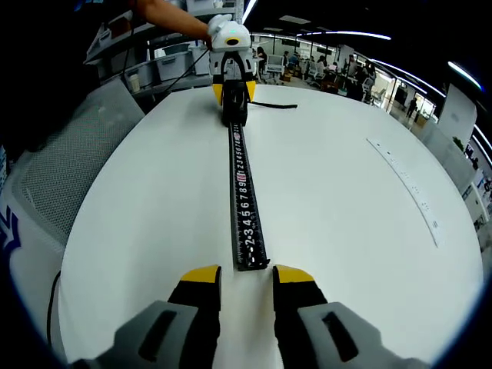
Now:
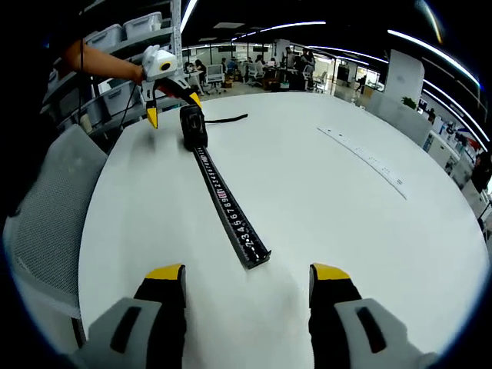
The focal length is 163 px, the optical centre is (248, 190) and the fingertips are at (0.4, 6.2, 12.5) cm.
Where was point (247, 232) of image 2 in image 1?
[253, 228]
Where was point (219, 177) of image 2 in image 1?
[245, 158]
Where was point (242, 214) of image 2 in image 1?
[255, 205]
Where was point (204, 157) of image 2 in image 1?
[237, 135]
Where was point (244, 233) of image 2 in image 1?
[248, 227]
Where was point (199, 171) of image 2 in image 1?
[227, 147]
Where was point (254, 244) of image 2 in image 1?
[254, 244]
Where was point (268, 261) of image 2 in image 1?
[263, 269]
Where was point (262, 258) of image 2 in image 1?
[257, 265]
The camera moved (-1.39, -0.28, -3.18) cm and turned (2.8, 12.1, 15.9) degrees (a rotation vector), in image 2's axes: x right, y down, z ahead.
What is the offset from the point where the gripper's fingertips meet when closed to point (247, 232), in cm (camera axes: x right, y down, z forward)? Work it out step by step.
Same point in image 1: (253, 228)
Lens distortion: small
Without the rotation = (253, 228) rotated by (-2.8, -12.1, -15.9) degrees = (230, 239)
Shift in x = 230 − 247 = -17 px
Pixels from centre = 230 − 248 = -18 px
Depth = (focal length × move right − pixels from centre × move ahead) ÷ shift = (163 × (-1.39) − (-18) × (-3.18)) ÷ (-17) = (-226.57 − 57.24) ÷ (-17) = -283.81 ÷ (-17) = 16.7 cm
Right of the camera = (x − centre x) × depth ÷ focal length = (247 − 248) × 16.7 ÷ 163 = -0.1 cm
Down from the camera = (y − centre y) × depth ÷ focal length = (232 − 190) × 16.7 ÷ 163 = 4.3 cm
From the fingertips = (right, down, depth) − fingertips = (-0.1, 4.3, 16.7) − (0.4, 6.2, 12.5) = (-0.5, -1.9, 4.2) cm
Between the fingers? no
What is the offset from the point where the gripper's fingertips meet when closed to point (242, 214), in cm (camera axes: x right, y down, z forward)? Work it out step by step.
Same point in image 1: (255, 205)
Lens distortion: small
Without the rotation = (255, 205) rotated by (-2.8, -12.1, -15.9) degrees = (226, 215)
Shift in x = 226 − 242 = -16 px
Pixels from centre = 226 − 248 = -22 px
Depth = (focal length × move right − pixels from centre × move ahead) ÷ shift = (163 × (-1.39) − (-22) × (-3.18)) ÷ (-16) = (-226.57 − 69.96) ÷ (-16) = -296.53 ÷ (-16) = 18.5 cm
Right of the camera = (x − centre x) × depth ÷ focal length = (242 − 248) × 18.5 ÷ 163 = -0.7 cm
Down from the camera = (y − centre y) × depth ÷ focal length = (214 − 190) × 18.5 ÷ 163 = 2.7 cm
From the fingertips = (right, down, depth) − fingertips = (-0.7, 2.7, 18.5) − (0.4, 6.2, 12.5) = (-1.1, -3.5, 6.0) cm
Between the fingers? no
